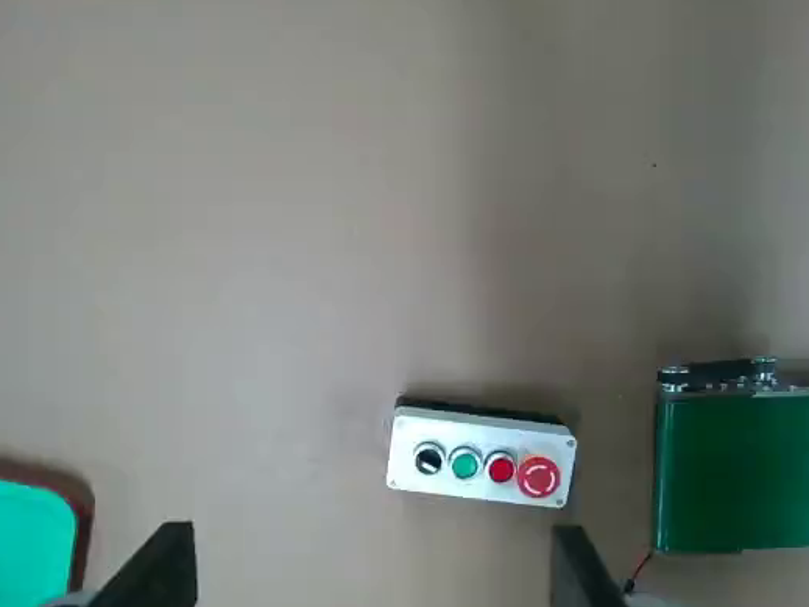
the control box located at 449,450 left-right relation to gripper = Right
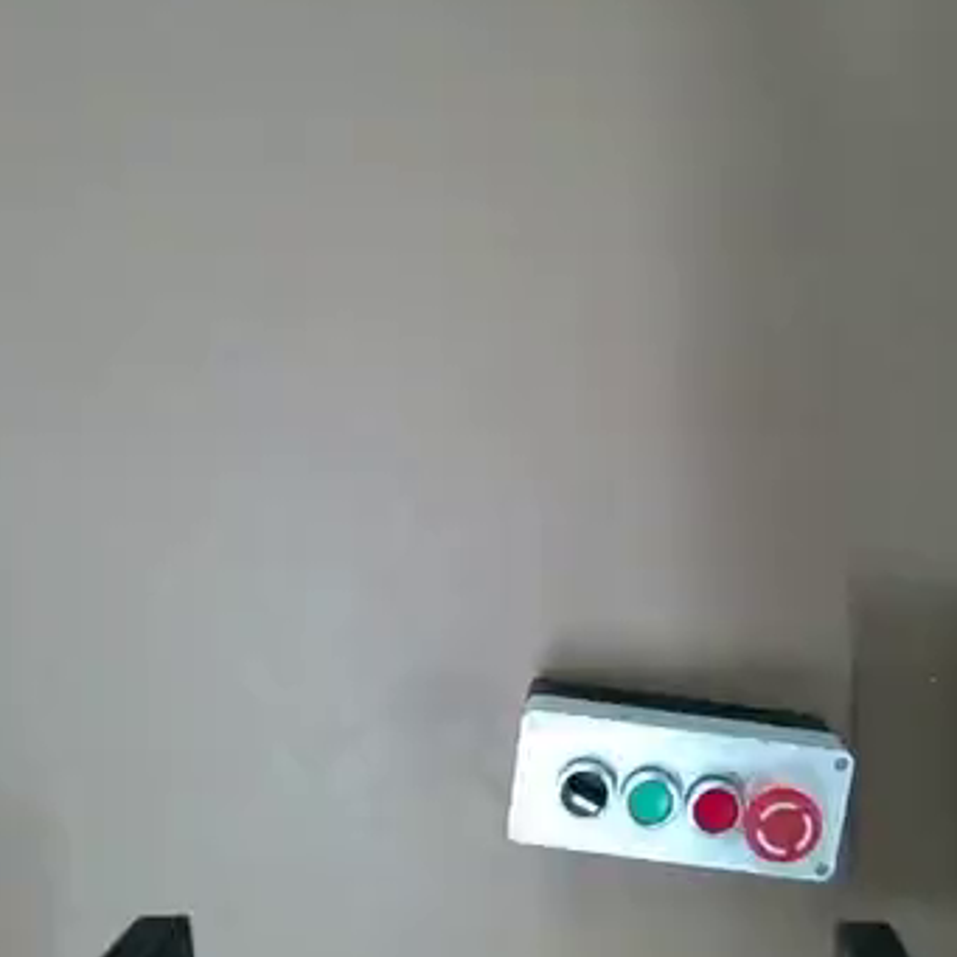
the green button located at 652,795 left-right relation to gripper = Right
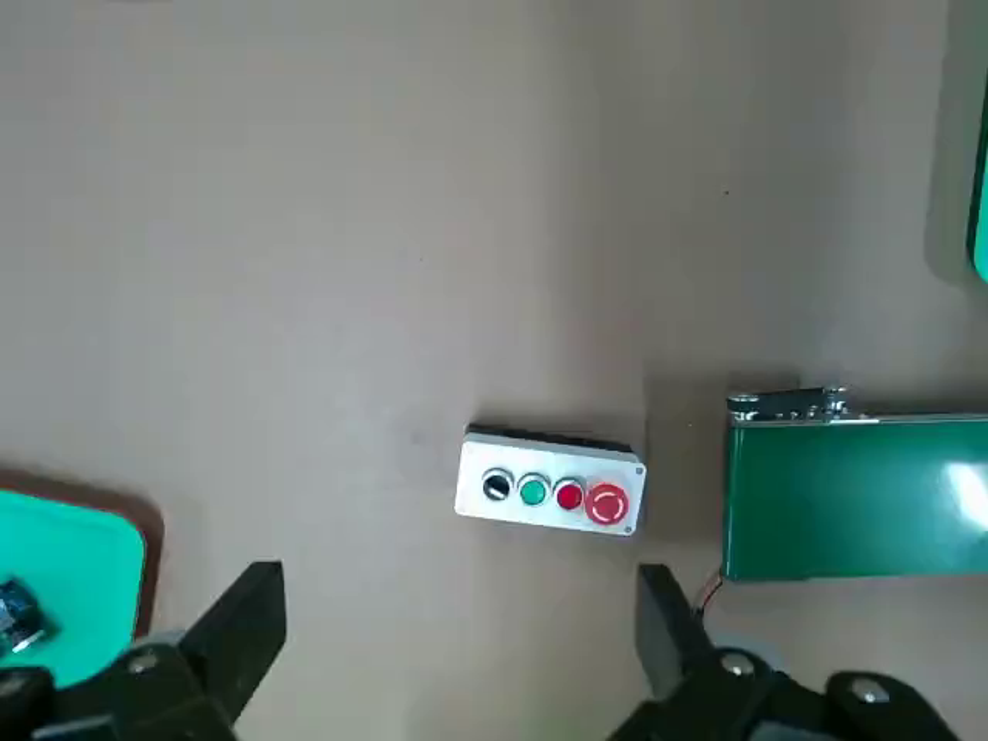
the green button located at 533,493 left-right relation to gripper = Right
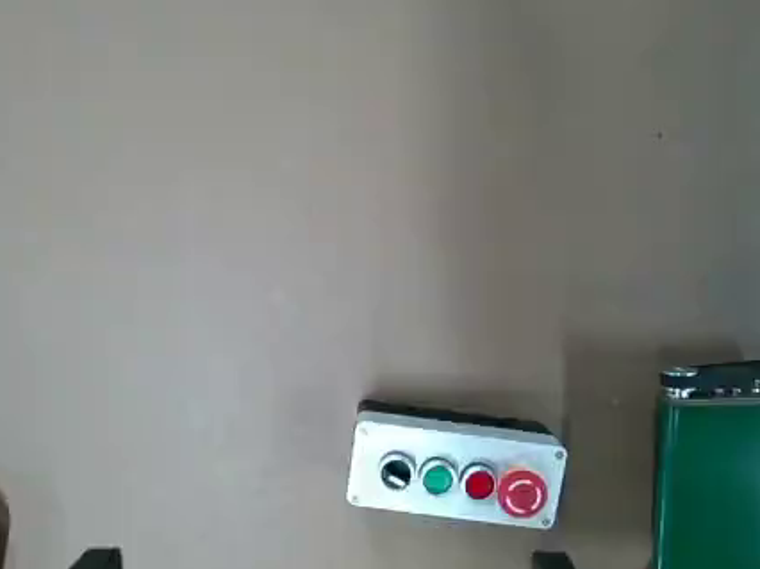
the red mushroom stop button located at 521,493 left-right relation to gripper = Right
